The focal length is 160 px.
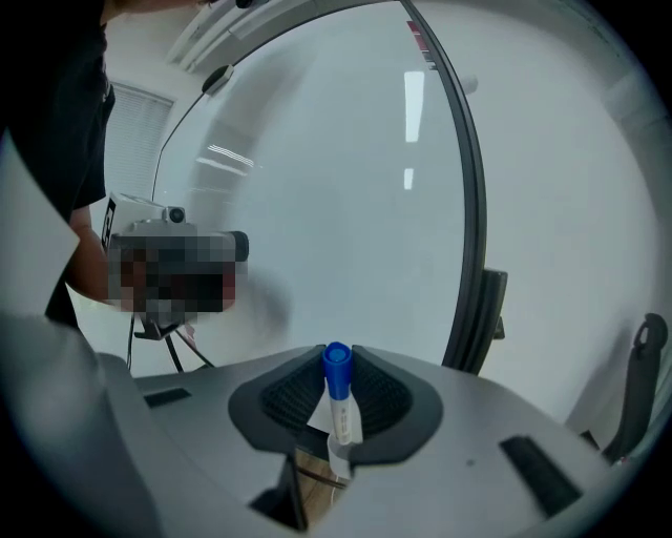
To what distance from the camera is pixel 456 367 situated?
5.04 inches

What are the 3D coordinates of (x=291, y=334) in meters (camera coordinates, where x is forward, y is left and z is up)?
(0.199, 0.062, -0.090)

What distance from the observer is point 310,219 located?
168mm

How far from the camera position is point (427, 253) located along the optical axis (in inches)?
5.11

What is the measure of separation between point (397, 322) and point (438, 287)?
51 mm

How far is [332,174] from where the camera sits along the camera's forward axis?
153 millimetres

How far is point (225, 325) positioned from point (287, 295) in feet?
0.62

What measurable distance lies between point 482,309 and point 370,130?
20.4 cm

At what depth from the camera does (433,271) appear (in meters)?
0.13

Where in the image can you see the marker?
(341,410)

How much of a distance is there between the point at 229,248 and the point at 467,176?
0.20m

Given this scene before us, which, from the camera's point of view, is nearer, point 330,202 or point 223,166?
point 330,202

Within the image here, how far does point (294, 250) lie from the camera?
180mm

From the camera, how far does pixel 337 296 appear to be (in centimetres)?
16.7

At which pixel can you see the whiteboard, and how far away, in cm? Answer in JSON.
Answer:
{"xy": [315, 200], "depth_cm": 16.3}

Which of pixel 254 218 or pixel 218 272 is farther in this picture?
pixel 254 218

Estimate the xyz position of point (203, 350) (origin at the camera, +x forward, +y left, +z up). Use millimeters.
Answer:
(346, 387, -239)

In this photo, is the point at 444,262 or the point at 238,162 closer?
the point at 444,262

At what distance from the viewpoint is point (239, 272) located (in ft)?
0.73
